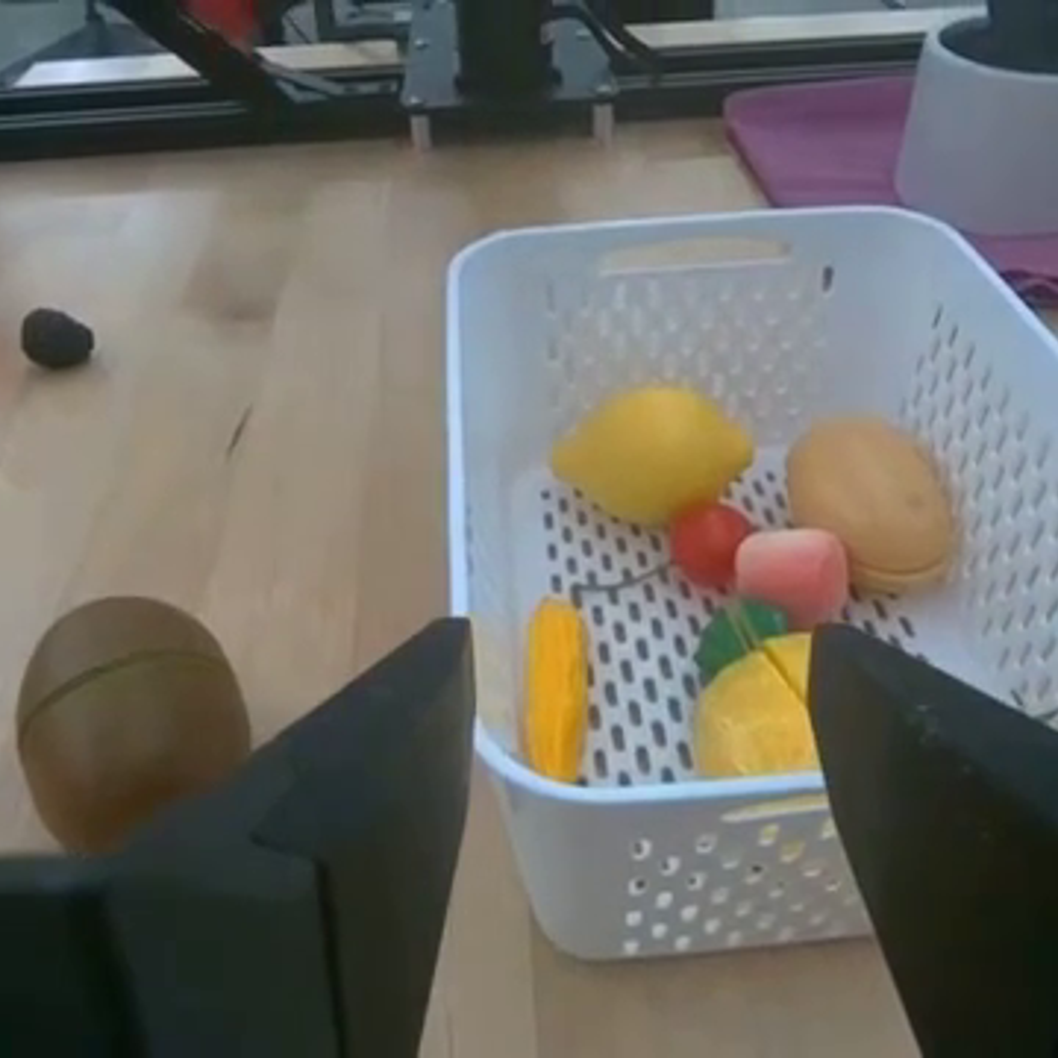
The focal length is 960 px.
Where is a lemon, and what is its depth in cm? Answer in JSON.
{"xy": [653, 454], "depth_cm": 29.3}
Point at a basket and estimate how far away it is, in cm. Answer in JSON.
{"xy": [818, 312], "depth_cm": 30.8}
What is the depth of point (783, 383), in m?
0.324
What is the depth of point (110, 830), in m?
0.215
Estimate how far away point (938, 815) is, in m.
0.076
